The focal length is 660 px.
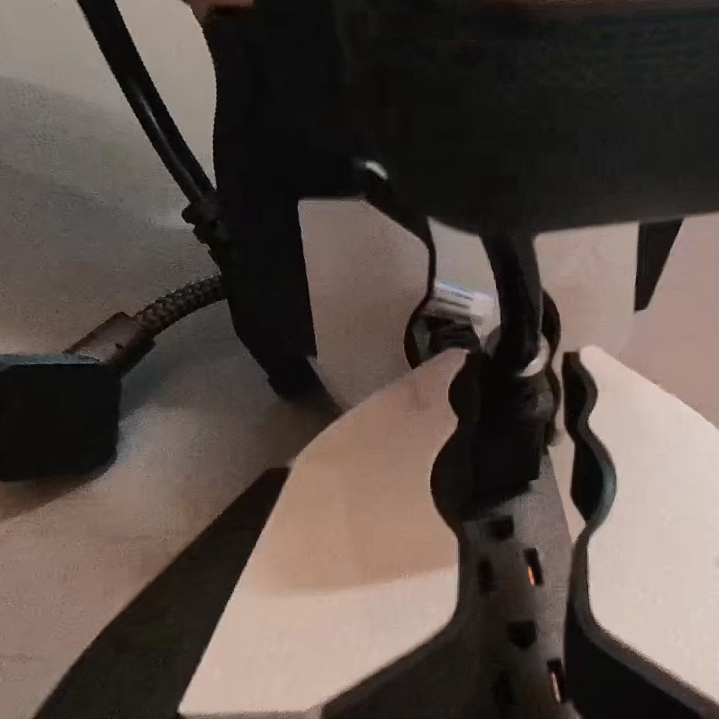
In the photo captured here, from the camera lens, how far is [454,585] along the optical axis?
0.246 ft

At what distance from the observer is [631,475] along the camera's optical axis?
8.5 cm

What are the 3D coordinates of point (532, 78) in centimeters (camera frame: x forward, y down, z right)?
(5.0, -2.2, 1.4)

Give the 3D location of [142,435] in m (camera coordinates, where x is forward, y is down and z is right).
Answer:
(0.229, 0.025, -0.063)

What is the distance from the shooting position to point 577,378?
0.364 feet

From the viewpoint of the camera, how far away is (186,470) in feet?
0.723

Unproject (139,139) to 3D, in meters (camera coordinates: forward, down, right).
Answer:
(0.320, -0.093, -0.086)

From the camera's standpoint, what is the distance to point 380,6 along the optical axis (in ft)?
0.169

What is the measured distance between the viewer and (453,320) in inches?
9.12

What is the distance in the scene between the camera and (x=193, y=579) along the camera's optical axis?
83 mm

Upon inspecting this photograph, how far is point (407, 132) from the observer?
5.6 centimetres

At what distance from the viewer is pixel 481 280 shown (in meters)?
0.267
